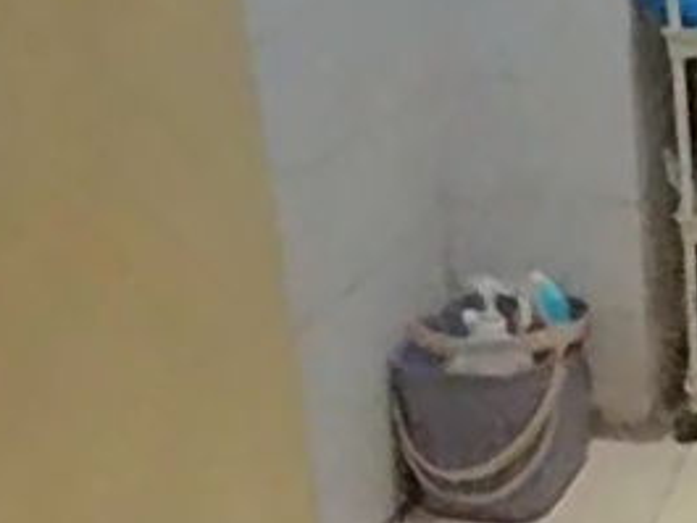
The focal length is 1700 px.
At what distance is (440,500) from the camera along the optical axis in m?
1.93

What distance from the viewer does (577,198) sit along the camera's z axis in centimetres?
207.0

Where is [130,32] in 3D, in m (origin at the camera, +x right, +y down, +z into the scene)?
(-0.121, -0.127, 0.977)

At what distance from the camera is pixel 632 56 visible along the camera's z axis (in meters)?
2.04

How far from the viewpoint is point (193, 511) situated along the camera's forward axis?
118.7 cm

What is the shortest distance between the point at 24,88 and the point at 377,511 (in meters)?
1.22

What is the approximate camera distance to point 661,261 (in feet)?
6.95

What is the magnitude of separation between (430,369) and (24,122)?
1.14m

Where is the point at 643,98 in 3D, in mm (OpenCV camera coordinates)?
(355, -197, 2047)

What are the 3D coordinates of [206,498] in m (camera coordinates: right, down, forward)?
(-0.099, 0.165, 1.189)

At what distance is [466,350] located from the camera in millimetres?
1962

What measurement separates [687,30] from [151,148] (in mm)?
1116

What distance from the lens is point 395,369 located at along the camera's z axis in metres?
2.00

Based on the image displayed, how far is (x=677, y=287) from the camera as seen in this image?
6.880 ft

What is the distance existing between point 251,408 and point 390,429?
32.16 inches

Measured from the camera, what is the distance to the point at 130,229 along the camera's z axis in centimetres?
104.7
